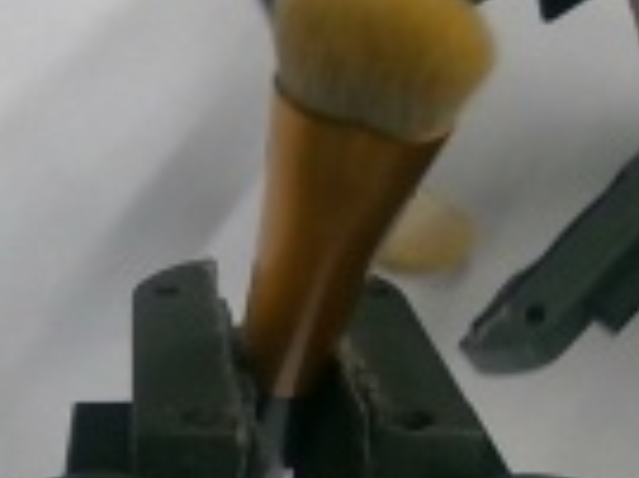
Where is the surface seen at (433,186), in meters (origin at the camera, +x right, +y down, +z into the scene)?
(0.031, -0.014, 0.298)

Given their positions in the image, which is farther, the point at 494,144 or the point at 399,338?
the point at 494,144

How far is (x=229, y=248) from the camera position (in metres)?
0.262

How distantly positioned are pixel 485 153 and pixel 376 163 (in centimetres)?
24.8

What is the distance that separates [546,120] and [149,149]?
0.129m

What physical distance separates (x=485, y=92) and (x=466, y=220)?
59 mm

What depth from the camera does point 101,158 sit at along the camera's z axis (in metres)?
0.264

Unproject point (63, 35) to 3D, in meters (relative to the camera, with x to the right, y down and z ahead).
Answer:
(-0.073, -0.058, 0.286)

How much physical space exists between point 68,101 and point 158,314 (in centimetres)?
18.7

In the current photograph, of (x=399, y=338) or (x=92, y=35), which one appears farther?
(x=92, y=35)

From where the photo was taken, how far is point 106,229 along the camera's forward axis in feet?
0.828

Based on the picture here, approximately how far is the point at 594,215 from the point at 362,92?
10.6 cm

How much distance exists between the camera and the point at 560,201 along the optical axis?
0.311m

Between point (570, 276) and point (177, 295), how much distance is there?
7.8cm

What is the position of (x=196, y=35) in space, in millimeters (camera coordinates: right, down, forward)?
(-37, -60, 304)

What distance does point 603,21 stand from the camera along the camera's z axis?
0.370m

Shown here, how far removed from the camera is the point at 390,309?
103 mm

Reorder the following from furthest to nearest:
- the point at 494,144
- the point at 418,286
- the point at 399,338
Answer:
the point at 494,144
the point at 418,286
the point at 399,338

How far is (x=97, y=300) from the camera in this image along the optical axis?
9.42 inches

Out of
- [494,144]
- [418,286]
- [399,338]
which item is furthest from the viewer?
[494,144]

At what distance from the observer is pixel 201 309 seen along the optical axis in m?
0.099

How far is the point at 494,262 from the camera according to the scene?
0.945ft

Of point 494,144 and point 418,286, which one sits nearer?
point 418,286
